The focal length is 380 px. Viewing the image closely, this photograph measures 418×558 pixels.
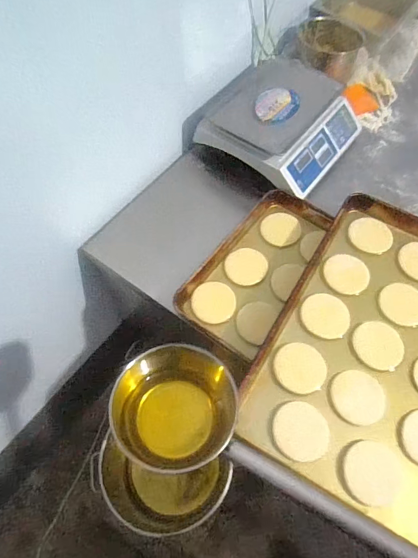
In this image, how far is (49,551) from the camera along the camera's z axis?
1.290 m

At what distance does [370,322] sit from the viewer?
73.7cm

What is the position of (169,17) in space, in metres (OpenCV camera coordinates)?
(-0.085, -0.563, 0.848)

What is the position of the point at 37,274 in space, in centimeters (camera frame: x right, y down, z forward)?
(-42.9, -1.2, 97.5)

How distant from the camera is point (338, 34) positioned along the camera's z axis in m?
1.175

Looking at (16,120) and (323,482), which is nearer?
(323,482)

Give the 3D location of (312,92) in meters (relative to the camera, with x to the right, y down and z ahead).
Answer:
(0.267, -0.478, 0.993)

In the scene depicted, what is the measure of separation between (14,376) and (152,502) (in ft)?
2.163

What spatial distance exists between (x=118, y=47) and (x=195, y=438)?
817 millimetres

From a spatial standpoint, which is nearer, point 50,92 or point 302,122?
point 50,92

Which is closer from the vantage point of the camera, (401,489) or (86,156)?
(401,489)

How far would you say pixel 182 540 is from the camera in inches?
51.18

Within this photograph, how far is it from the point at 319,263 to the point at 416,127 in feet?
2.117

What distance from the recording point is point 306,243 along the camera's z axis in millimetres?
858

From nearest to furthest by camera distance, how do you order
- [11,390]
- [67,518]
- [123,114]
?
[123,114]
[11,390]
[67,518]

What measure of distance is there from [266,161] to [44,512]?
1369mm

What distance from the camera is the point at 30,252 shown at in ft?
3.123

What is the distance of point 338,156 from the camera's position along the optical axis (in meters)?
1.015

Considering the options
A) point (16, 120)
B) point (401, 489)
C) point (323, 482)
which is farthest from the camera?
point (16, 120)

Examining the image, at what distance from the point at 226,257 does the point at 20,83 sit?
557mm

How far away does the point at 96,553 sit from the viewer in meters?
1.308

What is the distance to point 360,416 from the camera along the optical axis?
2.168ft

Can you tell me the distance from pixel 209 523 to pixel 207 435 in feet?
3.273
